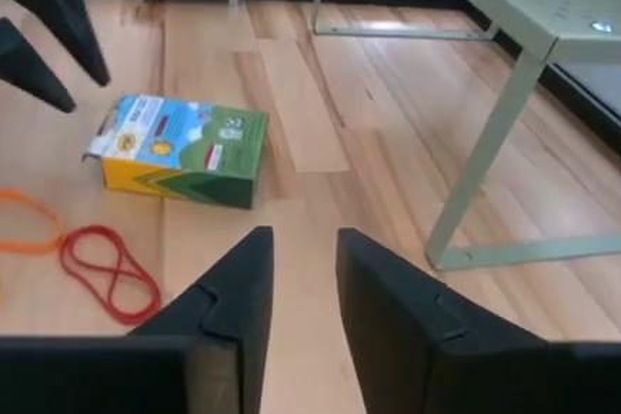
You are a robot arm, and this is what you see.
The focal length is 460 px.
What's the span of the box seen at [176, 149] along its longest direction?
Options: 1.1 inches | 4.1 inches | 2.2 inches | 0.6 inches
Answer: 4.1 inches
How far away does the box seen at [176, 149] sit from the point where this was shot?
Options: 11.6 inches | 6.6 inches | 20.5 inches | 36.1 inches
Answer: 11.6 inches
